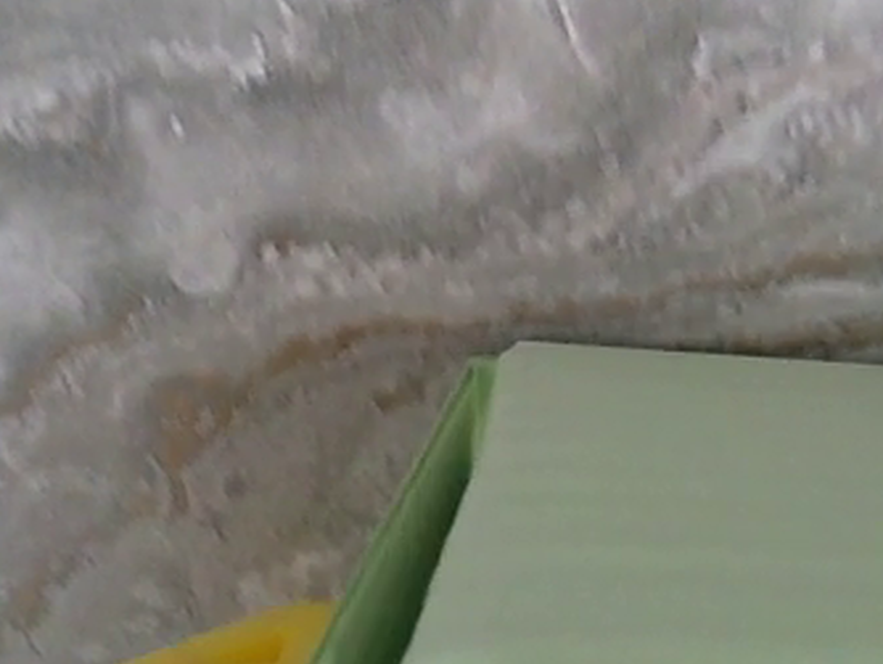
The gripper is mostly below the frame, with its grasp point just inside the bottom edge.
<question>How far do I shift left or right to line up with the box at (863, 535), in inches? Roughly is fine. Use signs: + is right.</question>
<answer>+1</answer>
